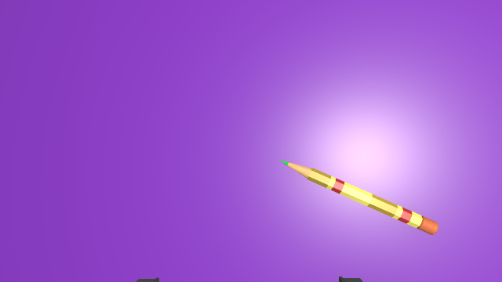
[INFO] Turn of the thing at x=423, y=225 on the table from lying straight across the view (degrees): 24
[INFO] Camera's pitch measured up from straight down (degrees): 10
